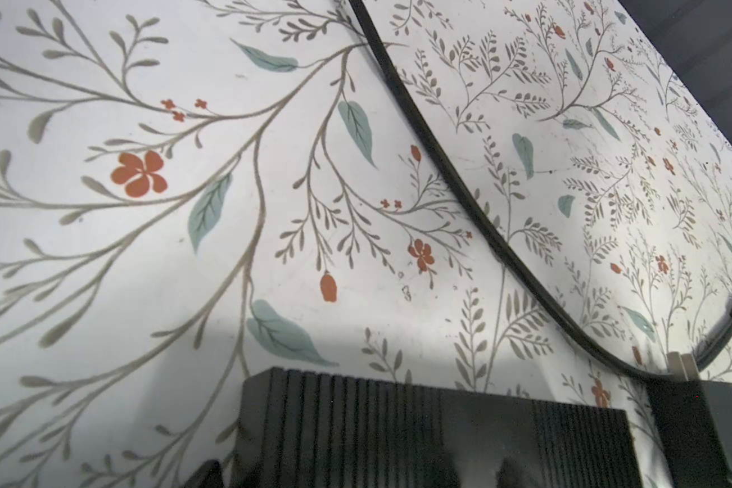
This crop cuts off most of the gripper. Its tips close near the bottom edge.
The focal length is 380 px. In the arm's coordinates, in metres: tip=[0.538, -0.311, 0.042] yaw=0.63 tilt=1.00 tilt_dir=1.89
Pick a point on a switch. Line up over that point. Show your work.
Switch: at (332, 441)
Where the gripper would land: (356, 484)
Error right in the picture ≈ -0.009 m
Error up in the picture ≈ 0.008 m
Picture right, in the arm's axes = (cos(yaw), sin(yaw)) = (cos(0.63), sin(0.63)) = (0.808, 0.589)
Picture up, in the arm's axes = (-sin(yaw), cos(yaw)) = (-0.589, 0.808)
Move = error right × picture right + error up × picture up = -0.009 × (0.808, 0.589) + 0.008 × (-0.589, 0.808) = (-0.012, 0.001) m
New position = tip + move = (0.538, -0.311) + (-0.012, 0.001) = (0.526, -0.310) m
Length of the move = √((-0.012)² + 0.001²) = 0.012 m
Lined up before the move (within 0.02 m)? 0.012 < 0.02, so yes
